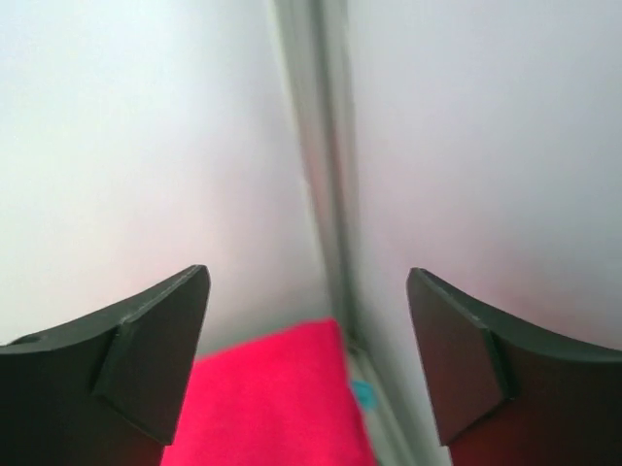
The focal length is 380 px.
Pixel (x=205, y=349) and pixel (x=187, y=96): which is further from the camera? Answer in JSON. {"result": "pixel (x=205, y=349)"}
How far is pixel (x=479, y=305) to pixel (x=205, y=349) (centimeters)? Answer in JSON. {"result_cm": 38.3}
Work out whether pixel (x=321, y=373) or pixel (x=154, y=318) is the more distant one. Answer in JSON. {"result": "pixel (x=321, y=373)"}
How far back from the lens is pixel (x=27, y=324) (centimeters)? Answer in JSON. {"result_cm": 32.3}
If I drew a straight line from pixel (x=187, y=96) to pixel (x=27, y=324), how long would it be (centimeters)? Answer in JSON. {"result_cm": 24.4}
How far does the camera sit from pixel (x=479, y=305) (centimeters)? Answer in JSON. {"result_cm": 10.5}
